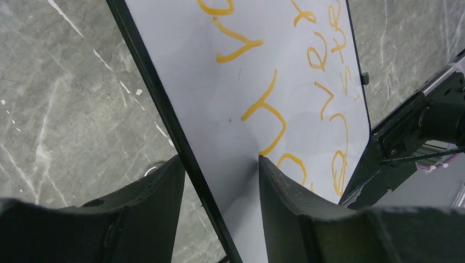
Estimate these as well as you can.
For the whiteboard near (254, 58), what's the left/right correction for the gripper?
right 2.0 centimetres
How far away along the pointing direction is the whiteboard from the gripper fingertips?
roughly 5.3 centimetres
